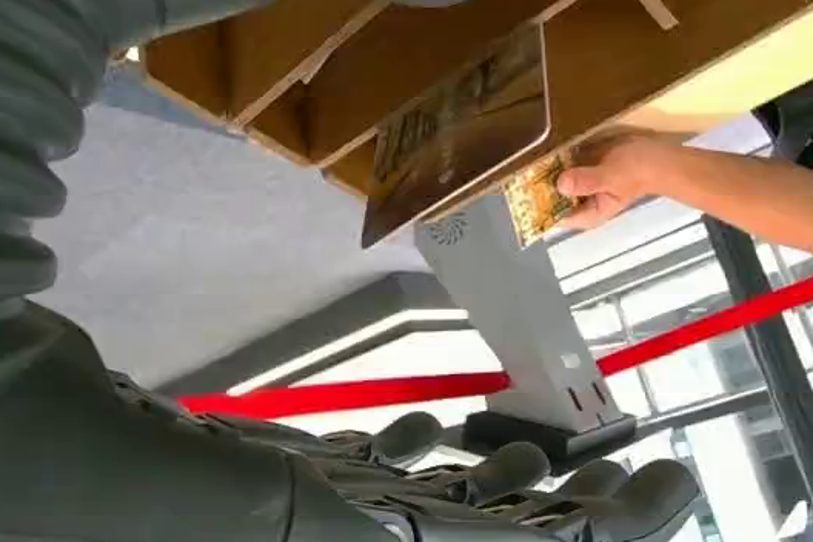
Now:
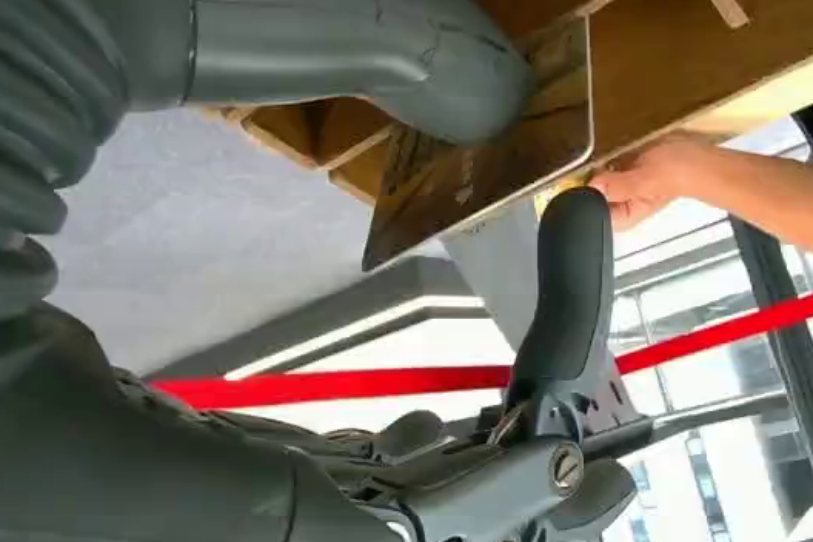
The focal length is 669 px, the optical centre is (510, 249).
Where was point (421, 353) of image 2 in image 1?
[406, 365]
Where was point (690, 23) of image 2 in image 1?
[629, 31]
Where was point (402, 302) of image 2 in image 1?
[386, 317]
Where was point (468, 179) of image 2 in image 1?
[449, 163]
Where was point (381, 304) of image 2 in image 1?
[365, 319]
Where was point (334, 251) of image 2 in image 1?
[315, 270]
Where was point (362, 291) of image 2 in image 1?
[347, 307]
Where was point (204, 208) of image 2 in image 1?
[182, 232]
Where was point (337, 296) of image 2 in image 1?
[324, 313]
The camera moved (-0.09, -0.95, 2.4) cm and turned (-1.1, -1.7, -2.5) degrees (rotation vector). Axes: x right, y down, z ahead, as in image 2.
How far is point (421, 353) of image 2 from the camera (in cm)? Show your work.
In image 1: (406, 365)
Lens distortion: small
Without the rotation = (406, 365) rotated by (1.1, 1.7, 2.5) degrees = (422, 347)
Disparity in y = 347 − 353 = -6 px, too small to triangulate
Depth by eye ≈ 353.0 cm
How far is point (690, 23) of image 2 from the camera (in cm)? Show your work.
In image 1: (629, 31)
Lens distortion: small
Without the rotation = (629, 31) rotated by (1.1, 1.7, 2.5) degrees = (660, 21)
Disparity in x = 660 − 690 = -30 px
Pixels from centre = 660 − 510 = 150 px
Depth = (focal length × move right − pixels from centre × move ahead) / disparity = (669 × (-0.09) − 150 × 2.4) / (-30) = (-60.21 − 360) / (-30) = -420.21 / (-30) = 14.0 cm
